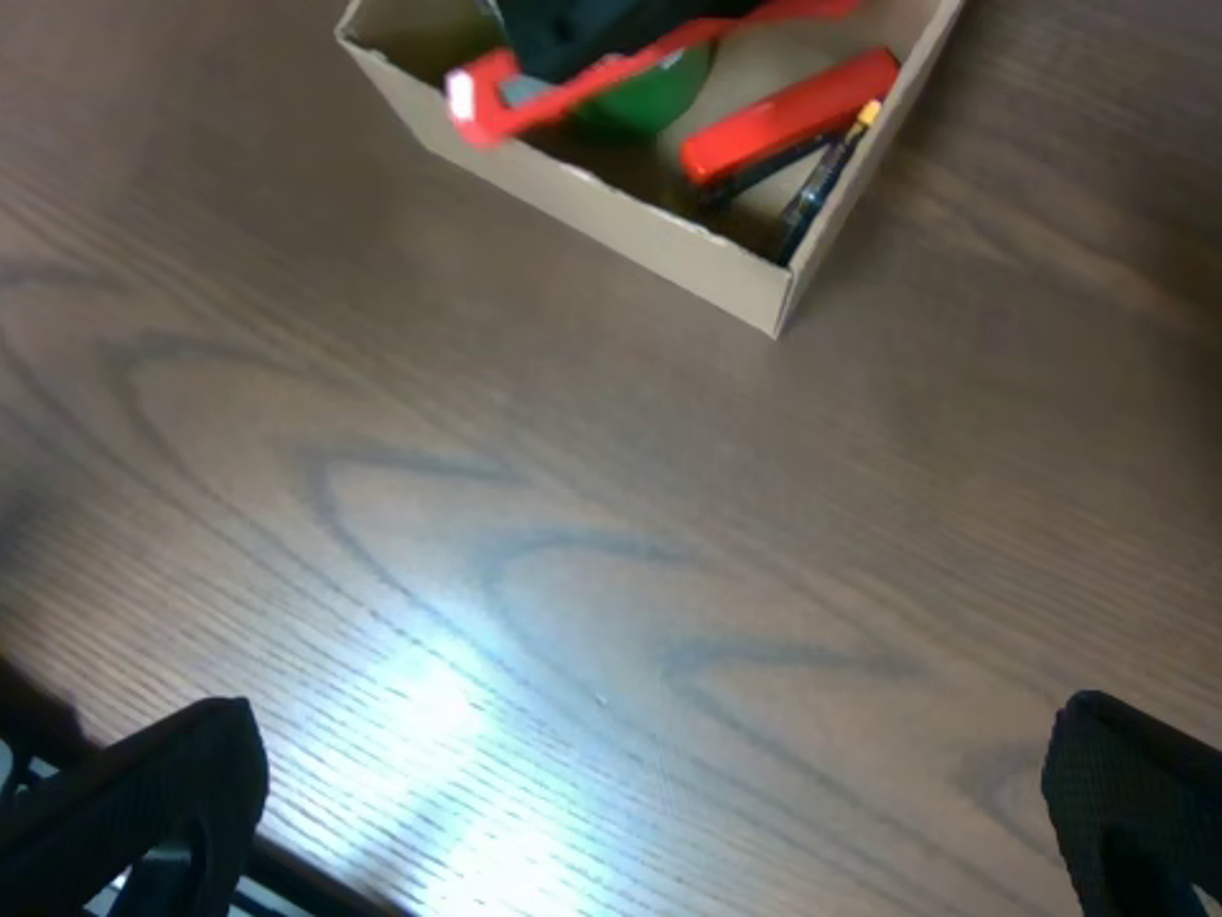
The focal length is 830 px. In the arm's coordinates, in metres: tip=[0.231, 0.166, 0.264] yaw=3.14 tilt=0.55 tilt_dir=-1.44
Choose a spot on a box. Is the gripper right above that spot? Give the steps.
Box: at (614, 212)
Spot straight below the gripper: (700, 604)
Error right in the picture ≈ -0.030 m
Error up in the picture ≈ 0.150 m
Picture right, in the arm's axes = (cos(yaw), sin(yaw)) = (cos(3.14), sin(3.14)) = (-1.000, 0.002)
Picture up, in the arm's axes = (-sin(yaw), cos(yaw)) = (-0.002, -1.000)
Move = error right × picture right + error up × picture up = -0.030 × (-1.000, 0.002) + 0.150 × (-0.002, -1.000) = (0.030, -0.150) m
New position = tip + move = (0.231, 0.166) + (0.030, -0.150) = (0.261, 0.016) m
Distance to move = √(0.030² + (-0.150)²) = 0.153 m
Lined up (within 0.02 m)? 0.153 ≥ 0.02, so no
